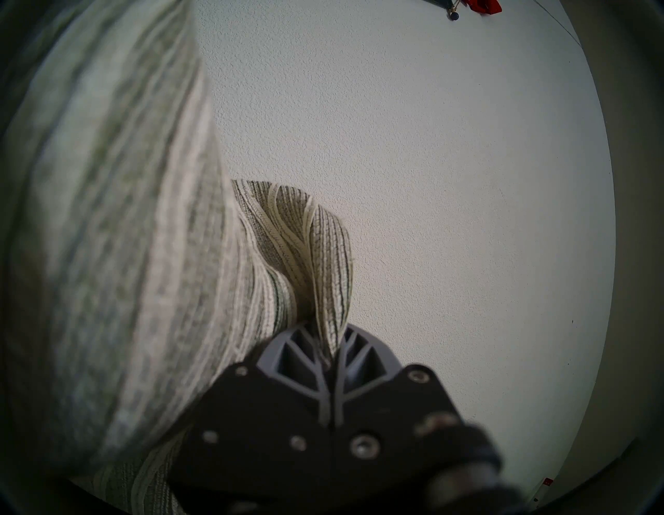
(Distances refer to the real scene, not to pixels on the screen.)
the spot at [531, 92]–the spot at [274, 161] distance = 79.2 cm
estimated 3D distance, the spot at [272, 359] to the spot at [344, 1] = 56.2 cm
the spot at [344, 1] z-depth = 37.3 cm
